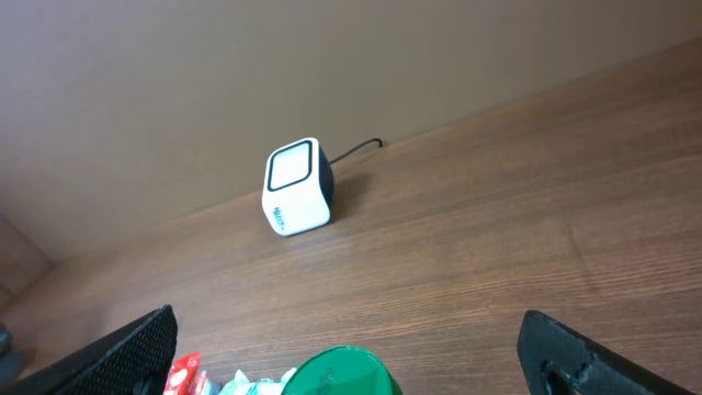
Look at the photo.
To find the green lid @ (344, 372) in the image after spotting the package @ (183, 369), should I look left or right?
right
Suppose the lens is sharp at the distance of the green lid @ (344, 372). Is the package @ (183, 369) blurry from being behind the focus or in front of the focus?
behind the focus
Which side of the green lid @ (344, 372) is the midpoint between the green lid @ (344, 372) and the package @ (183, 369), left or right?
left
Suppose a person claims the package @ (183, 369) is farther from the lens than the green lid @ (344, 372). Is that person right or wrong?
right
